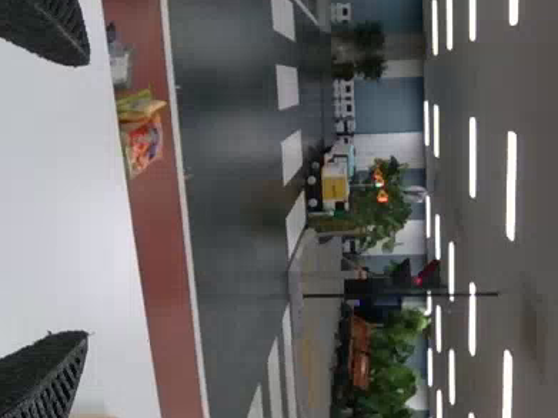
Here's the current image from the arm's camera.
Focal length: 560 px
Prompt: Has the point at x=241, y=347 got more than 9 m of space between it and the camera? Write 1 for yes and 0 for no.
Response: 0

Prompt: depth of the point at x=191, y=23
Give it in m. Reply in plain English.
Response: The depth of the point at x=191, y=23 is 3.50 m.

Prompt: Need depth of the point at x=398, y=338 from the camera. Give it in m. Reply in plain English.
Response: From the viewpoint of this photo, the point at x=398, y=338 is 12.38 m away.

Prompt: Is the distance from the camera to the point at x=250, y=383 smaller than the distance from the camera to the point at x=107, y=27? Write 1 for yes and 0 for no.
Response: 0

